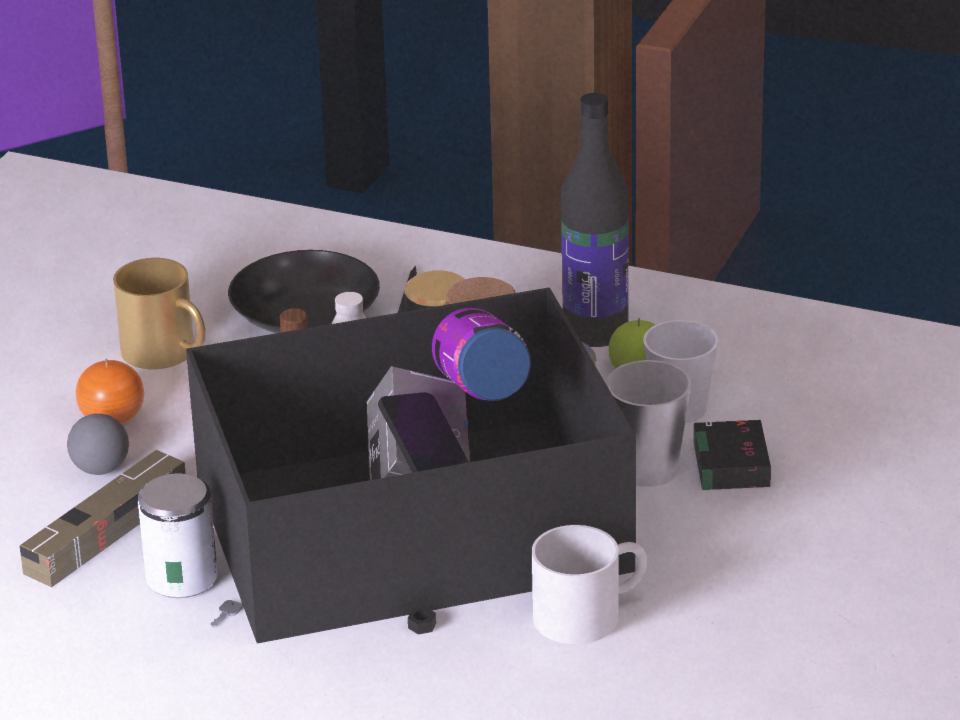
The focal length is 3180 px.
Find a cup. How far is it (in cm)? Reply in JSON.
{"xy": [653, 415], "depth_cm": 334.8}
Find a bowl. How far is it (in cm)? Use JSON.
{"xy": [300, 286], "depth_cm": 376.4}
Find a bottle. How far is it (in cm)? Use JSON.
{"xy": [595, 232], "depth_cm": 356.6}
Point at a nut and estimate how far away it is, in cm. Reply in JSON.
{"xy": [421, 620], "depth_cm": 320.1}
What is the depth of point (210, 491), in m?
3.24
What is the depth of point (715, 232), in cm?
536.3
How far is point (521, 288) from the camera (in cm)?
376.1
